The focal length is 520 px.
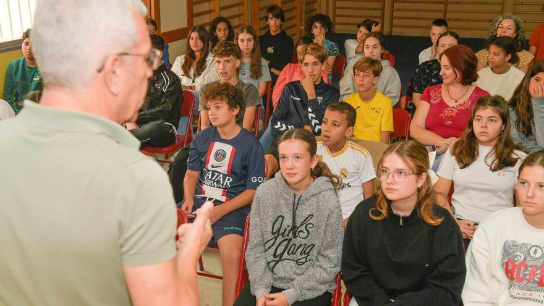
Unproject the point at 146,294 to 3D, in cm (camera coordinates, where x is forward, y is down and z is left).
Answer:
(93, 25, 23)

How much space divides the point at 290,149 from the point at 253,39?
3.12m

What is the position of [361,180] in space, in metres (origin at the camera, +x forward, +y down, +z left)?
(3.29, 0.17, -0.57)

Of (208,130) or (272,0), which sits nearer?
(208,130)

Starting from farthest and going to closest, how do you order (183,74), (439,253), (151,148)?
(183,74)
(151,148)
(439,253)

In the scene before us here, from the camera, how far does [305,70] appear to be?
14.8 ft

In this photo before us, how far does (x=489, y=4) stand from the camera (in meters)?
12.3

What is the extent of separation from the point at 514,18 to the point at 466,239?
3.84 m

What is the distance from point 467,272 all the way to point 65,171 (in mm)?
2002

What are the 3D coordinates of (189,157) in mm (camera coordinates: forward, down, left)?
(3439, 29, 546)

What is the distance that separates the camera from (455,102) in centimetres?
392

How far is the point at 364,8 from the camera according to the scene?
520 inches

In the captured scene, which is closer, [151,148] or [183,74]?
[151,148]

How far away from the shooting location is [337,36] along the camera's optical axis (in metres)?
13.0

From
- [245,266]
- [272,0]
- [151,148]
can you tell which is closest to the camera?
[245,266]

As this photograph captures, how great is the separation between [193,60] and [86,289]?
5.15m

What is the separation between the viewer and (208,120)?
170 inches

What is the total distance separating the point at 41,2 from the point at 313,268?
1840 mm

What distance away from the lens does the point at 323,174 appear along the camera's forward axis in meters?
2.77

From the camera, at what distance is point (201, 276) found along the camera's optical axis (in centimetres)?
338

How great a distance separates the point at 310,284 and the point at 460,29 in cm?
1160

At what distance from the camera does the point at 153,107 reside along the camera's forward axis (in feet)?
15.3

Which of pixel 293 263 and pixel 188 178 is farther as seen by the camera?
pixel 188 178
